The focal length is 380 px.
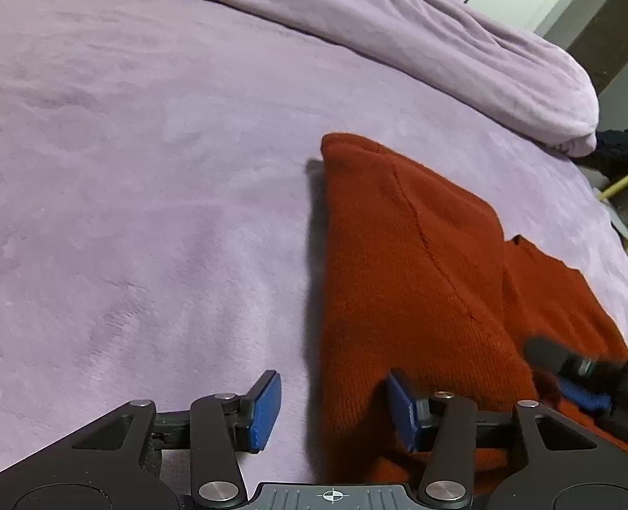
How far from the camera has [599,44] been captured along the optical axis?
2.393 metres

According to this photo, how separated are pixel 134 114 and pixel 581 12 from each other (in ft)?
13.959

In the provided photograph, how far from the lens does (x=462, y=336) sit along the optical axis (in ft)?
0.491

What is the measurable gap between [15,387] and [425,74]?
27.47 inches

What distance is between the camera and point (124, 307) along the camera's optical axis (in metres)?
0.176

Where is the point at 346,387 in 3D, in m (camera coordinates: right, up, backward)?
(0.013, -0.054, -0.150)

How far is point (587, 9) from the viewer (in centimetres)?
248.0

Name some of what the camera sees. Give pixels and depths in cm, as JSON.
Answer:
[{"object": "red sweater", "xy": [412, 276], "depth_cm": 18.1}, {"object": "purple bed", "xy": [99, 179], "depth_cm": 22.0}]

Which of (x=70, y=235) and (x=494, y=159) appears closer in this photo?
(x=70, y=235)

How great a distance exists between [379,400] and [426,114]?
48.2cm

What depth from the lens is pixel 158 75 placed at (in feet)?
1.065

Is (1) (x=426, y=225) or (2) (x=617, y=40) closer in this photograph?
(1) (x=426, y=225)

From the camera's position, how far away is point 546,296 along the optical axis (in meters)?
0.330

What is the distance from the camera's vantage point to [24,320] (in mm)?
146

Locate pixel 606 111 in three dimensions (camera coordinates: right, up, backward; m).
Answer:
(2.259, 1.193, -2.222)

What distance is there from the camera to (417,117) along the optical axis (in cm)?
49.8

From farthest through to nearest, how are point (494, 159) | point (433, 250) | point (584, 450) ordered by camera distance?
1. point (494, 159)
2. point (433, 250)
3. point (584, 450)

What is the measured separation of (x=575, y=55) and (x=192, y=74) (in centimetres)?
394.6
